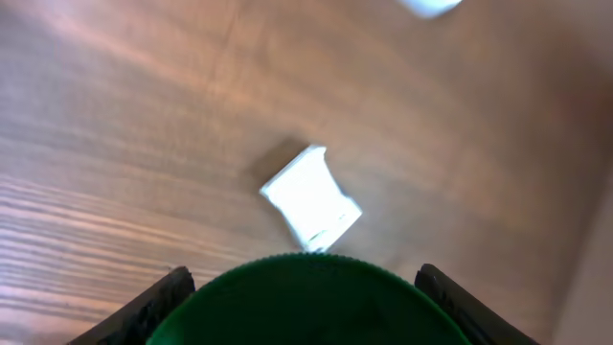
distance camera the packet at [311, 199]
13.6 in.
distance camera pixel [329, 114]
14.4 in.
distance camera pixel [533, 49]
20.6 in.
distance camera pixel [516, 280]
24.9 in.
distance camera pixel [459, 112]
18.3 in.
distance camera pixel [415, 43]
16.0 in.
